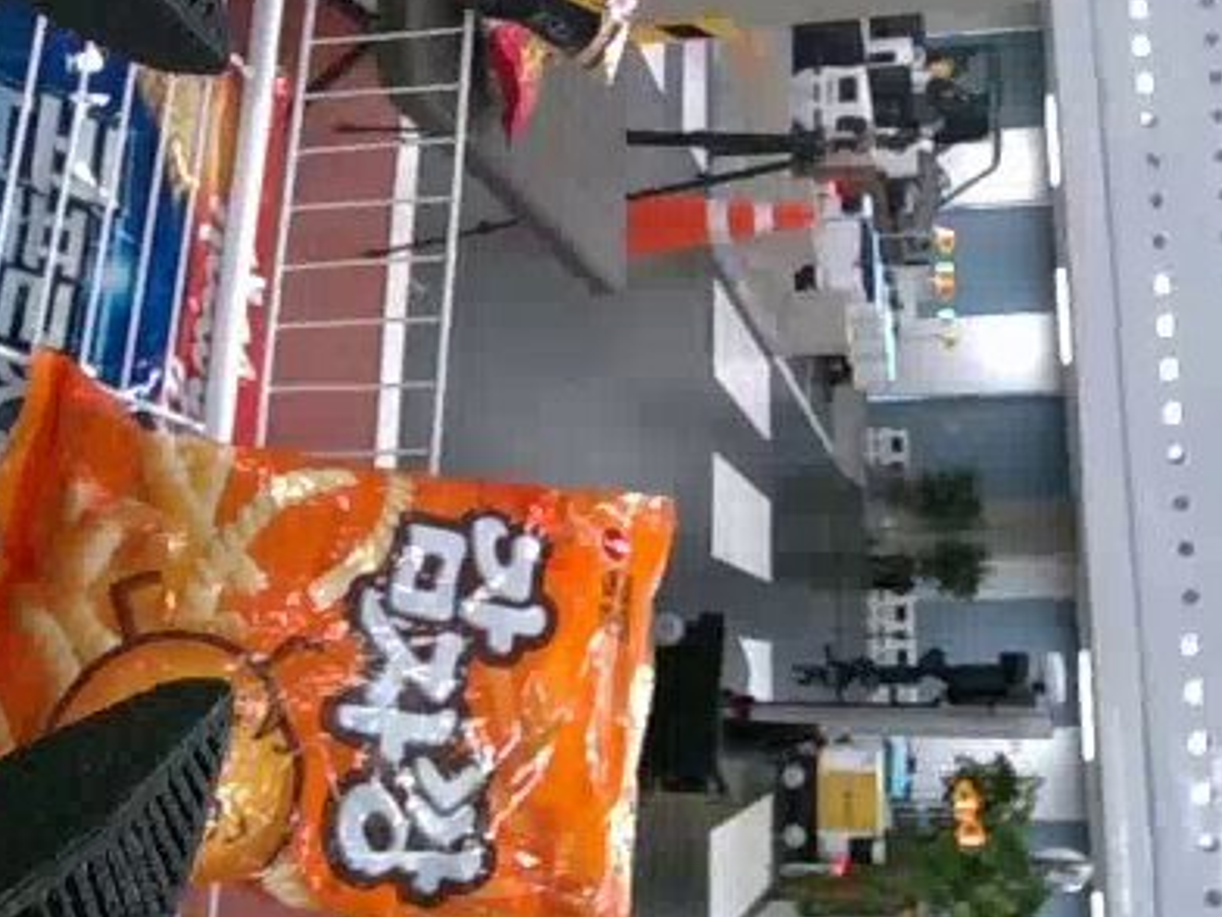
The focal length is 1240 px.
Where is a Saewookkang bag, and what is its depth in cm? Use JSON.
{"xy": [431, 640], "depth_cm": 39.7}
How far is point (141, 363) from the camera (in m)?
0.478
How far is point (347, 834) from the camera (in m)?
0.369
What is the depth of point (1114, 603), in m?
0.417
